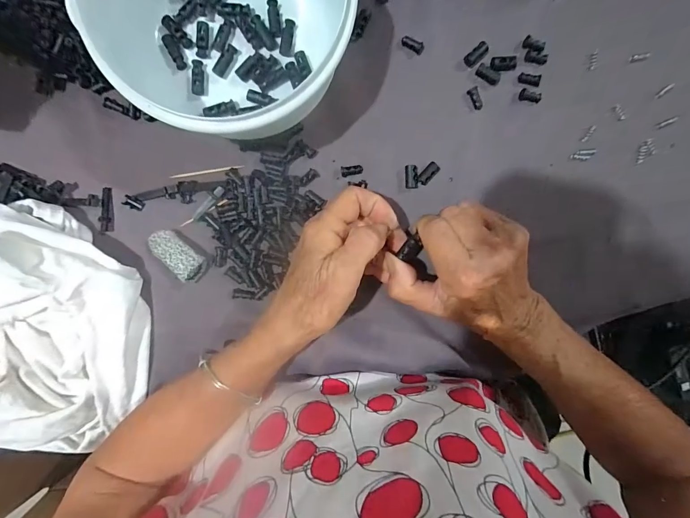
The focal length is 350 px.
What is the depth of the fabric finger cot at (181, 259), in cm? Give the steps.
Edge pixels: (153, 232), (200, 276)
Actual span ≈ 5.2 cm
Span in the image = √((200 - 153)² + (276 - 232)²) = 64 px
Distance = focal length · actual span / span in the image = 350 · 5.2 / 64 = 28.4 cm
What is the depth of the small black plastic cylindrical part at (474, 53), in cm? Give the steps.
Edge pixels: (465, 65), (488, 44)
Actual span ≈ 2.4 cm
Span in the image = √((488 - 465)² + (65 - 44)²) = 31 px
Distance = focal length · actual span / span in the image = 350 · 2.4 / 31 = 27.1 cm
